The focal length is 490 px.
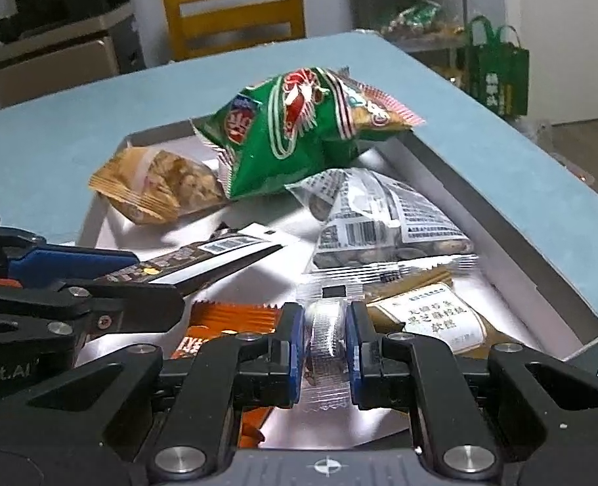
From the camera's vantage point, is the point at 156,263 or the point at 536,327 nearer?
the point at 536,327

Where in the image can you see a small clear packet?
(325, 339)

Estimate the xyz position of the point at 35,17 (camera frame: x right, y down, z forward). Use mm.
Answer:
(-881, -709, 1303)

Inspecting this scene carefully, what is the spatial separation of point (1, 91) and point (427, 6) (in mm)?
1319

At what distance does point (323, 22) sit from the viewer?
1514mm

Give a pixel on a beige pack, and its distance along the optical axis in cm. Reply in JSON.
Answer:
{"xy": [432, 316], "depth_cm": 14.2}

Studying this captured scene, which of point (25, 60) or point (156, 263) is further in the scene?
point (25, 60)

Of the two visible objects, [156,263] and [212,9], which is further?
[212,9]

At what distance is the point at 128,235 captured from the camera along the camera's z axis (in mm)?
297

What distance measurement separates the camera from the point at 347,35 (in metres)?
0.72

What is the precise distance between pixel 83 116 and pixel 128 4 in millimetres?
990

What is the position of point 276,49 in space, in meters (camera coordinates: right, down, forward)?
(-0.036, -0.292, 0.699)

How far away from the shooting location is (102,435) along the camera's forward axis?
0.199 ft

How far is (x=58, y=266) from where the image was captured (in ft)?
0.56

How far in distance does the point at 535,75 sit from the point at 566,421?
2085 mm

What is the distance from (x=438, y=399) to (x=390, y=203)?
0.16 m

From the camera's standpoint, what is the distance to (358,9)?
4.841 feet

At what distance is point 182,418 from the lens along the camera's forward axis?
6.8 cm

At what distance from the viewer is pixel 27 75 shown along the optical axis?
114.6 centimetres
